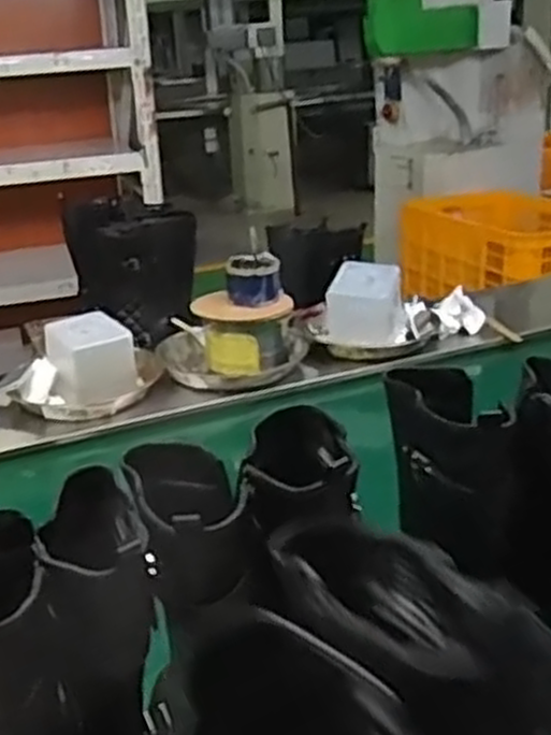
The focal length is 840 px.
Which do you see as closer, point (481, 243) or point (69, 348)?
point (69, 348)

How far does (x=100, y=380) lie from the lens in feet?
4.143

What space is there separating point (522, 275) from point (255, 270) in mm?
1115

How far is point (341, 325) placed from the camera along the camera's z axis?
4.638 feet

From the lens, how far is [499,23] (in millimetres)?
2612

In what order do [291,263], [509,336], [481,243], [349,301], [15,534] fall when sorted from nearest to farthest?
[15,534]
[349,301]
[509,336]
[291,263]
[481,243]

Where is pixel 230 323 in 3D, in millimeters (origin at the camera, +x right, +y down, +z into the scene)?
(-73, -70, 1351)

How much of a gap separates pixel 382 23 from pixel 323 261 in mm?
1242

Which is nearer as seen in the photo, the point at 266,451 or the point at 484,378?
the point at 266,451

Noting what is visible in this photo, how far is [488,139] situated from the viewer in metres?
2.811

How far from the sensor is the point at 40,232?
2.596 meters

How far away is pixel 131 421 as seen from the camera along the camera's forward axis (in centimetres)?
137.0

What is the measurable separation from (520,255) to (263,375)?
1123 millimetres

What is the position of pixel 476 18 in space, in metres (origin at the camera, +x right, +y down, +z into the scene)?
(0.606, -1.056, 2.583)

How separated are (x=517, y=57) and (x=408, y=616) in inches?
106.27

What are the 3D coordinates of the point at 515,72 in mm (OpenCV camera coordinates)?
(748, -926, 2693)

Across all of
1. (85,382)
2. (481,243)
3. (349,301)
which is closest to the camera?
(85,382)

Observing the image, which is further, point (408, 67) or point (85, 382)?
point (408, 67)

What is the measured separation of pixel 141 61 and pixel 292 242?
2.970ft

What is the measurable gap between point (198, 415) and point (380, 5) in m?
1.769

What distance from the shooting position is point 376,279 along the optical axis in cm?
140.7

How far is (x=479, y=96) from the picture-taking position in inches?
108.76

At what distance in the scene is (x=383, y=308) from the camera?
4.589 feet
